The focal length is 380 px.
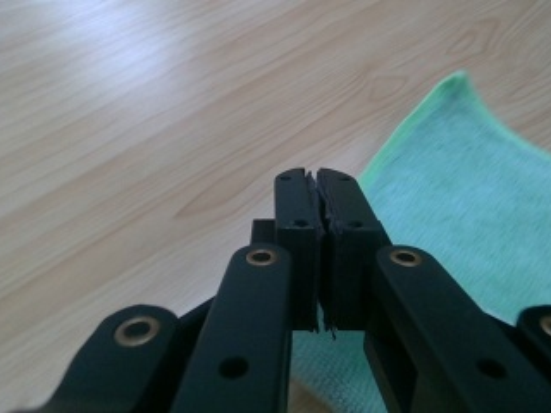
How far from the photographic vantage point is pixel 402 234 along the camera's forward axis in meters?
0.168

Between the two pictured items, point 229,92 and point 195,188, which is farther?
point 229,92

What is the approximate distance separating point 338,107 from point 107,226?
13.1cm

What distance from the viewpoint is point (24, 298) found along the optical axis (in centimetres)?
15.0

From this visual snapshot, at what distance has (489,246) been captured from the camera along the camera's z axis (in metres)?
0.167

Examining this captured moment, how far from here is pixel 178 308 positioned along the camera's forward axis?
0.149 meters

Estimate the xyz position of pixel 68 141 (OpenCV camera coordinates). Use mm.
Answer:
(-102, -32, 187)

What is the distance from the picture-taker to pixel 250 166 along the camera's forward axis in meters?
0.184

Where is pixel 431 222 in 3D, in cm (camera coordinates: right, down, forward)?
(7.3, 0.8, 17.2)

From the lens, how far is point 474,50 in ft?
0.770

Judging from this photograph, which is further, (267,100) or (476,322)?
(267,100)

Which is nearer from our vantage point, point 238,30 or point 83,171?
point 83,171

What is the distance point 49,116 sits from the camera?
0.639 ft

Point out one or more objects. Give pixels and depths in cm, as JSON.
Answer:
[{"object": "green cloth", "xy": [517, 224], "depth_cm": 17.3}]

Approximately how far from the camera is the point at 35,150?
18.4cm

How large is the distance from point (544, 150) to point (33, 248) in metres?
0.255

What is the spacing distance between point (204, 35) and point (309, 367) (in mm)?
198

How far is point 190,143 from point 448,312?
0.506 feet
